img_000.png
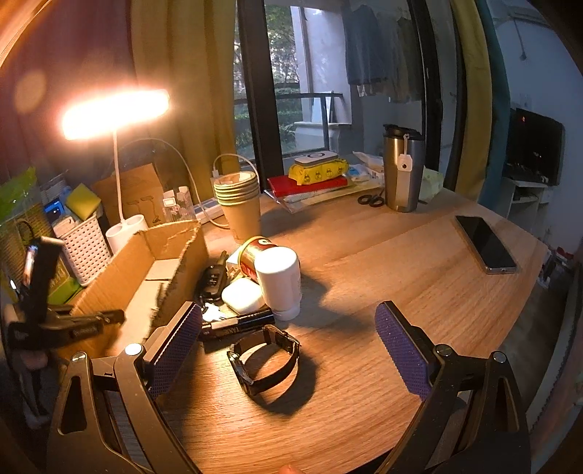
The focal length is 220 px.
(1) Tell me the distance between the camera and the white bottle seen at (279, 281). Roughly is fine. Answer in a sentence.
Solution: The depth is 204mm.
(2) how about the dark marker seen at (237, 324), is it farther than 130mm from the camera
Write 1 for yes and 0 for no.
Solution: 1
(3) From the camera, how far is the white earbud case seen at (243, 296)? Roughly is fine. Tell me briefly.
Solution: Somewhere near 252mm.
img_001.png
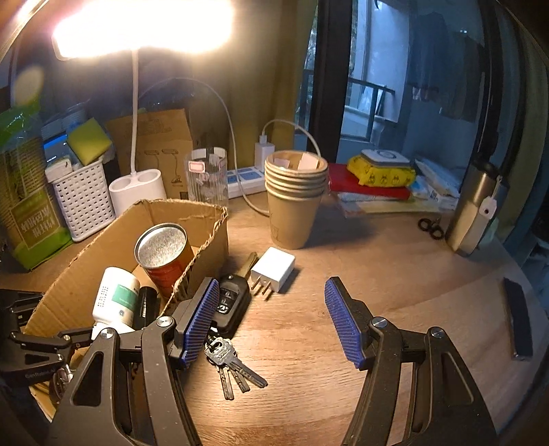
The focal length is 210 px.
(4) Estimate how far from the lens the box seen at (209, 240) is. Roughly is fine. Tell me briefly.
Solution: Roughly 184mm.
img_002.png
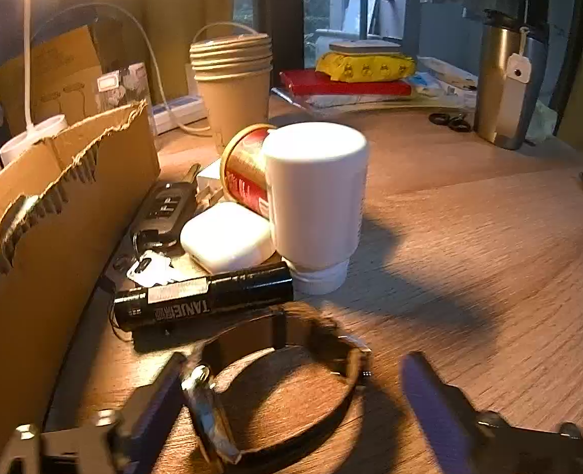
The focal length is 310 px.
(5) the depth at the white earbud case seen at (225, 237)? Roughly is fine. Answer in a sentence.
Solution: It's about 162mm away.
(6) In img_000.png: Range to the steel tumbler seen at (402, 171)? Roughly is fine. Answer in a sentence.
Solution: The depth is 353mm.
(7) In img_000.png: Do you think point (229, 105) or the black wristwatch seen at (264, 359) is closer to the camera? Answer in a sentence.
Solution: The black wristwatch seen at (264, 359) is closer to the camera.
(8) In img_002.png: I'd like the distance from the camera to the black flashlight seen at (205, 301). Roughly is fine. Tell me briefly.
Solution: Estimated at 132mm.
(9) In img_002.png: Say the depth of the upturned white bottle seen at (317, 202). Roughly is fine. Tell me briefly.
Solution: About 117mm from the camera.
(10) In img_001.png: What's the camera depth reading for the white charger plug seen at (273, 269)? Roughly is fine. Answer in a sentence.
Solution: It's about 221mm away.
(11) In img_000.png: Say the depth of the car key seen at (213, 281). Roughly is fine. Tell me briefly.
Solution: 286mm.
